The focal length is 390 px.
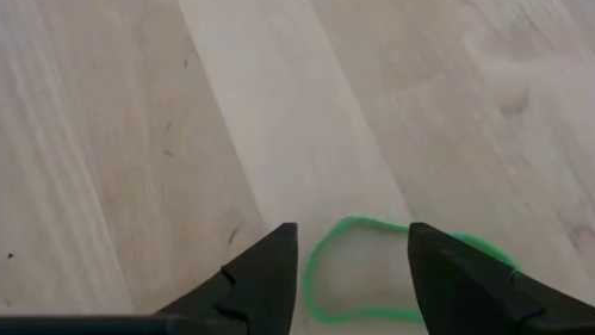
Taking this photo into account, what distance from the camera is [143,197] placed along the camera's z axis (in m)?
0.131

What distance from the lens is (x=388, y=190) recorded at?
5.19 inches

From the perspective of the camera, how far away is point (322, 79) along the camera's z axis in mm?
141

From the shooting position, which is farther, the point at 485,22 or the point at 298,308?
the point at 485,22

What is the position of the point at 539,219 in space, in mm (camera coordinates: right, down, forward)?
(84, 18, 129)

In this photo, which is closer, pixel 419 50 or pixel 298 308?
pixel 298 308

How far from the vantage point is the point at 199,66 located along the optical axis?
0.143 meters

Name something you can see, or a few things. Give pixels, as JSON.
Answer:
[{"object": "green rubber band", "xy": [375, 275]}]

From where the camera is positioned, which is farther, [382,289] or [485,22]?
[485,22]

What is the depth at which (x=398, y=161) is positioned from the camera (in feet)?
0.440

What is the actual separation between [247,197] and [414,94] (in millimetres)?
71

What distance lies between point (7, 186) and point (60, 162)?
18mm

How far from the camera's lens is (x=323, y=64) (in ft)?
0.468

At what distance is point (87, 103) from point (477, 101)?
0.140 m

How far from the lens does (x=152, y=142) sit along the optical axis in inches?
5.35

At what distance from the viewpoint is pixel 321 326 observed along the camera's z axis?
12.2 centimetres

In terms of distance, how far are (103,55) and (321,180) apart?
0.092 m

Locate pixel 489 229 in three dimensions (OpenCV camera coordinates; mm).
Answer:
(66, 21, 129)
